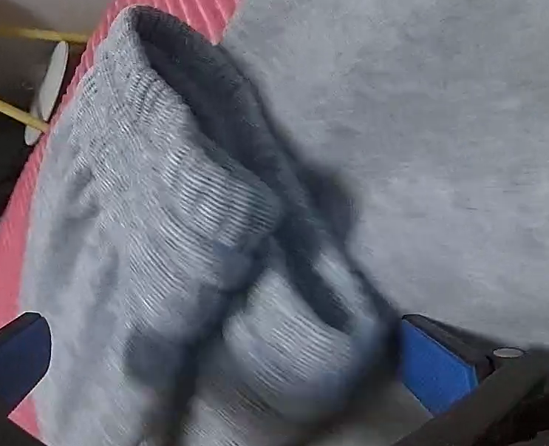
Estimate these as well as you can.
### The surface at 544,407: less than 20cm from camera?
yes

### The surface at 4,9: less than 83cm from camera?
no

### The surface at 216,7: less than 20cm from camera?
no

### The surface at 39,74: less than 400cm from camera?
yes

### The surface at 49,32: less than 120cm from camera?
no

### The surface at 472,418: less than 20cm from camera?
yes

